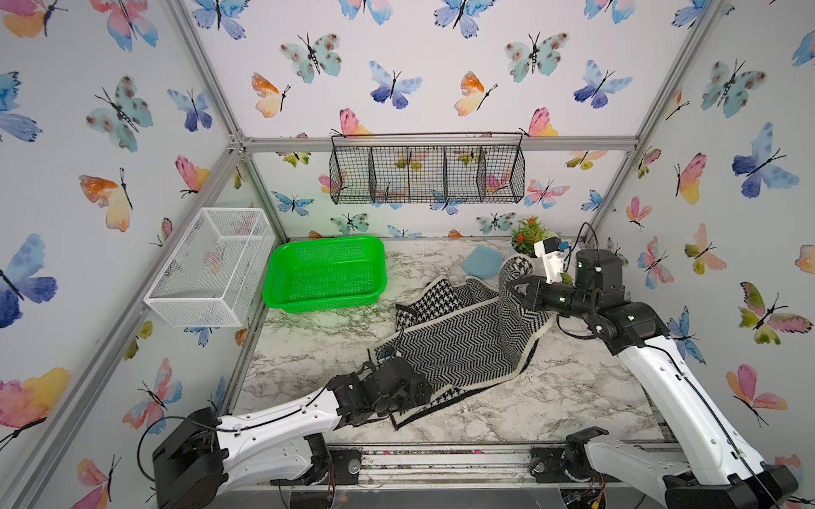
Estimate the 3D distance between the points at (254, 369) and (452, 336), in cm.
57.2
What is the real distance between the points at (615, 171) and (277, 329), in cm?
119.5
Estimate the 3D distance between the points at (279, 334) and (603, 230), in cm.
119.0
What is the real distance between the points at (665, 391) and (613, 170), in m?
0.834
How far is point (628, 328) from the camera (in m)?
0.475
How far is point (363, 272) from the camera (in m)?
1.136
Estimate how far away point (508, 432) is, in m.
0.810
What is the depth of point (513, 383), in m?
0.884
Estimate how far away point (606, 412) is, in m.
0.837
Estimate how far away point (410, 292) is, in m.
1.071
